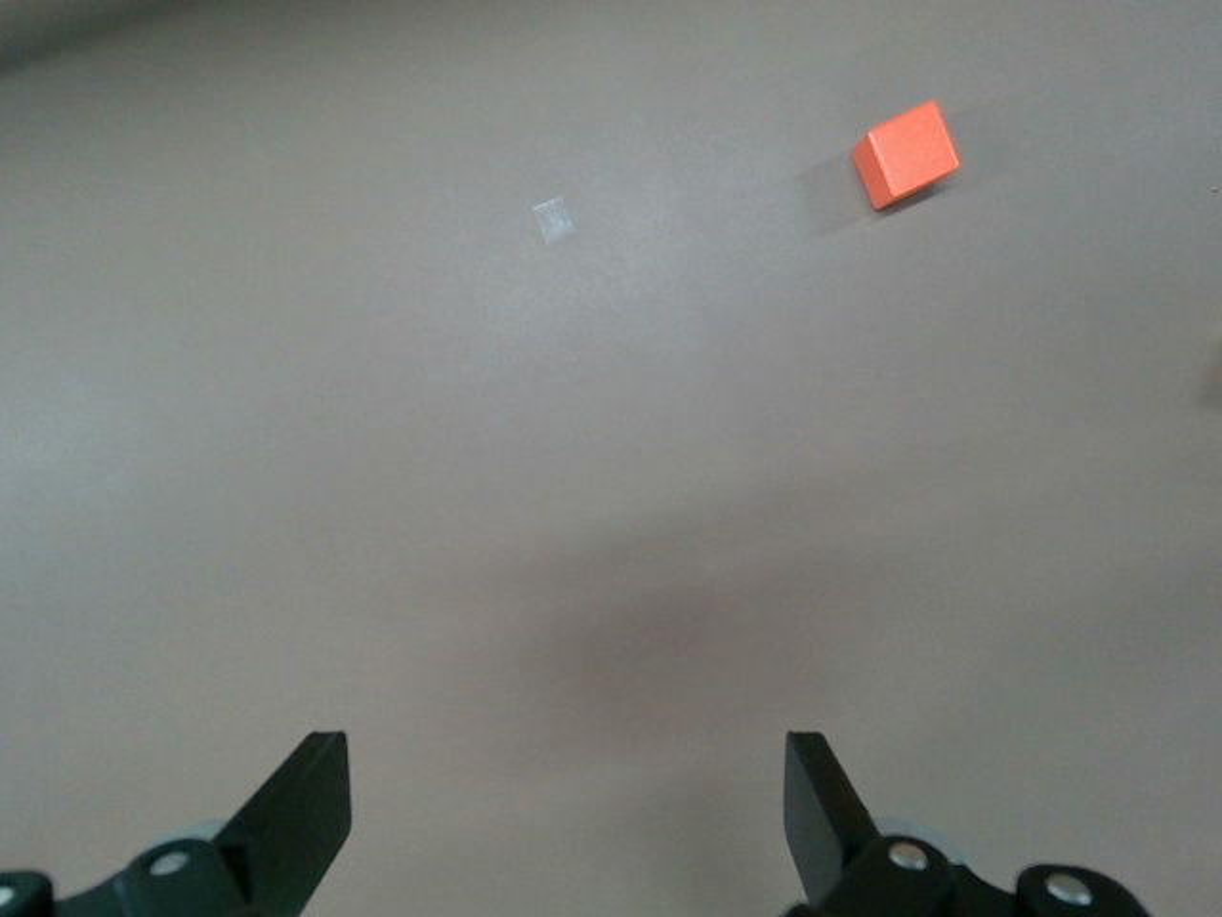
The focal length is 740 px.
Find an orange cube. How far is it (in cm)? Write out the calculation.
Location: (905, 155)
Edges: (886, 122), (921, 192)
Size in the image = sqrt((921 - 886)^2 + (192 - 122)^2) = 78 px
True size ≈ 5.4 cm
Distance = focal length * true size / size in the image = 740 * 5.4 / 78 = 51.2 cm
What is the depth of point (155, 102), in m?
0.58
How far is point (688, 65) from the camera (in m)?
0.55
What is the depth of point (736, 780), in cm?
62.5
